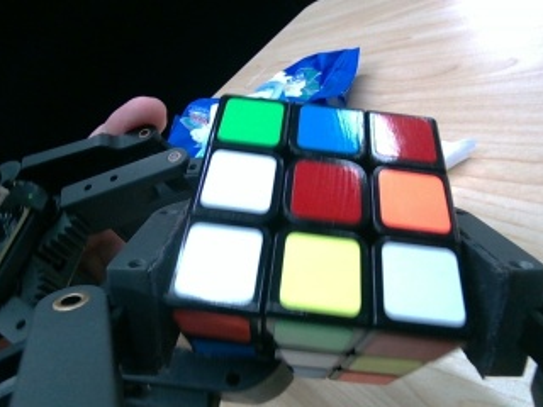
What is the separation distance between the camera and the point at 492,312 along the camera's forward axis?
0.233 ft

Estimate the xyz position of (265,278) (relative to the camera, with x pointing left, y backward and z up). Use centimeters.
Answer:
(0.1, -7.3, -1.5)

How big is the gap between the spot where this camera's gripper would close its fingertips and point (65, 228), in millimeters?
83

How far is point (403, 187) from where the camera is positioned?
0.086 m

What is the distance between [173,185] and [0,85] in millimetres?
1037

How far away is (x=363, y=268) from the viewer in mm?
75

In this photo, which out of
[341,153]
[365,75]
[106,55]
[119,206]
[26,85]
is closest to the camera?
[341,153]

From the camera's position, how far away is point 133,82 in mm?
1079

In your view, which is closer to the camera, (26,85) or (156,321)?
(156,321)

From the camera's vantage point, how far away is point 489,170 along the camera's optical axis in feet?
0.662

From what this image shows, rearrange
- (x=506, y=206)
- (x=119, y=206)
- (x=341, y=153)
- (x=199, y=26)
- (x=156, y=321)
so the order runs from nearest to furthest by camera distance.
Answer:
1. (x=156, y=321)
2. (x=341, y=153)
3. (x=119, y=206)
4. (x=506, y=206)
5. (x=199, y=26)

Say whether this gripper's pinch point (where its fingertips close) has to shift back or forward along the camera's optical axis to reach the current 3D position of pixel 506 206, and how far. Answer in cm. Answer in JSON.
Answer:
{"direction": "forward", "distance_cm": 7.0}

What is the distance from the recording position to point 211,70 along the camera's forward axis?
1211mm

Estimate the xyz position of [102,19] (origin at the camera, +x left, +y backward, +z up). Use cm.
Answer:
(45.6, -99.8, 49.9)

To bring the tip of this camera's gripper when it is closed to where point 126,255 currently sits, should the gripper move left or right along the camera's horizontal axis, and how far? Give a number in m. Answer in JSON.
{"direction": "left", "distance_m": 0.039}

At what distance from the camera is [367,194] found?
0.085 meters

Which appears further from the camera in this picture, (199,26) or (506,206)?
(199,26)

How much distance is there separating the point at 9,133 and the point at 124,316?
43.36 inches

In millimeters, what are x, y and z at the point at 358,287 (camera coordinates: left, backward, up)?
(-17, -73, -17)

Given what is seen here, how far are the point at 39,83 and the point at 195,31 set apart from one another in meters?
0.476

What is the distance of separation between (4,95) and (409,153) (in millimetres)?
1109

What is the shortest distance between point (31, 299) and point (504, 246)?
134 mm

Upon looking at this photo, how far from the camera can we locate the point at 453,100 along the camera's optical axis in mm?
259

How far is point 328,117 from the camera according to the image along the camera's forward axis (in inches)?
3.82

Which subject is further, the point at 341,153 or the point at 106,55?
the point at 106,55

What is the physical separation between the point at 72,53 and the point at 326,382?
1087 millimetres

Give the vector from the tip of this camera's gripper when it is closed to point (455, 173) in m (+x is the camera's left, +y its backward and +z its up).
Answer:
(-0.097, -0.101, 0.024)
